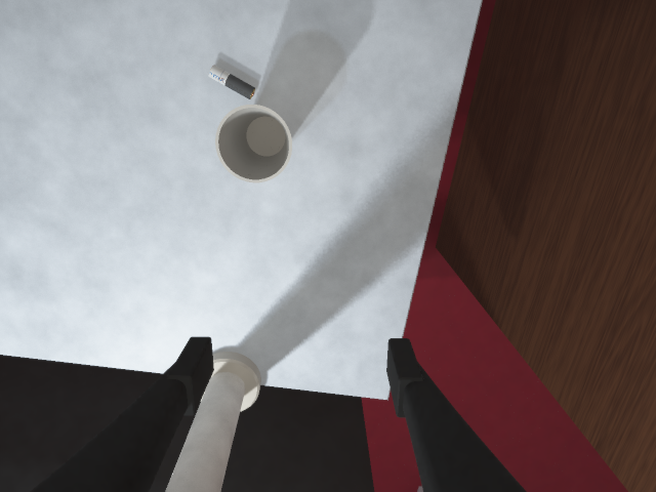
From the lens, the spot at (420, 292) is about 59.4 inches away.
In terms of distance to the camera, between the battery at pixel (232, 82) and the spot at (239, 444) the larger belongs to the spot at (239, 444).
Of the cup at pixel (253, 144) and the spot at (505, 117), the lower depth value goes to the cup at pixel (253, 144).
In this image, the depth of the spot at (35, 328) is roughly 22.8 inches.
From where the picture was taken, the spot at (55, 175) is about 20.3 inches away.
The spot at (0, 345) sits 23.1 inches from the camera.
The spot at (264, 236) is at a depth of 21.4 inches.
